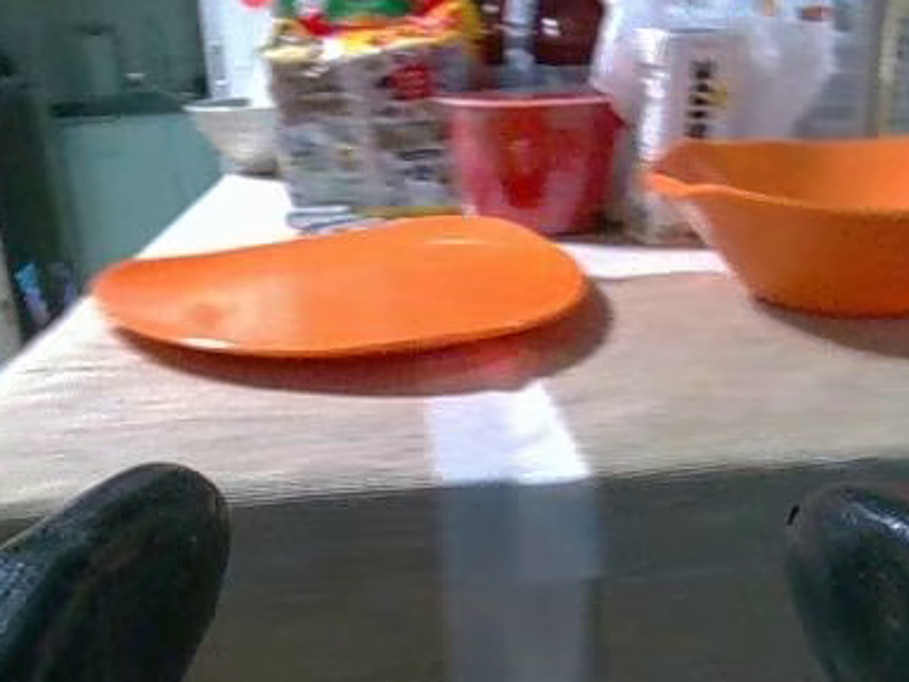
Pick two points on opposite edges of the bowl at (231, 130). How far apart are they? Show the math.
Physical size ≈ 6.4 cm
Edges: (231, 98), (231, 169)
Apparent size = 169 - 98 = 71 px
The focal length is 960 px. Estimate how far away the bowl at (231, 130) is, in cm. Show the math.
Distance from the camera = focal length * physical size / apparent size = 960 * 6.4 / 71 = 86.5 cm
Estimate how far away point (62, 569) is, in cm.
7.2
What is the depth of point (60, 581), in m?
0.07
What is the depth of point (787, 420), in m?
0.30
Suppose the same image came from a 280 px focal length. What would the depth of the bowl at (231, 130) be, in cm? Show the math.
Distance from the camera = focal length * physical size / apparent size = 280 * 6.4 / 71 = 25.2 cm
